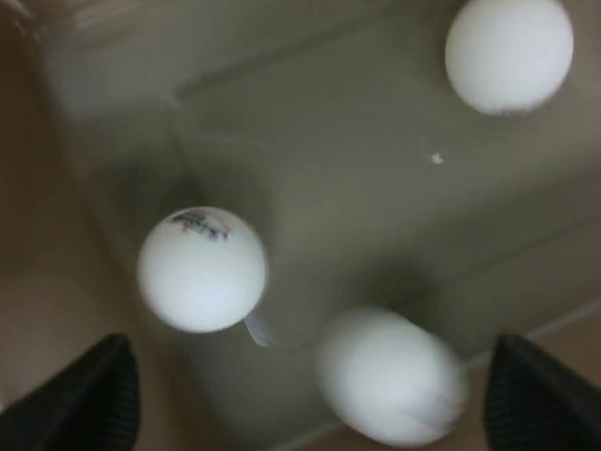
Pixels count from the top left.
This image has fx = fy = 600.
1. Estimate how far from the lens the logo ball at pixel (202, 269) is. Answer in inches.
6.6
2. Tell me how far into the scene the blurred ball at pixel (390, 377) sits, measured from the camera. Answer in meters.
0.196
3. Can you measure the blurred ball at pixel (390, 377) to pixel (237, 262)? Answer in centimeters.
6.5
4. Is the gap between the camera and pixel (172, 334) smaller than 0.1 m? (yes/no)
No.
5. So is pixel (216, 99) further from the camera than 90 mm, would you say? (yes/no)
Yes.
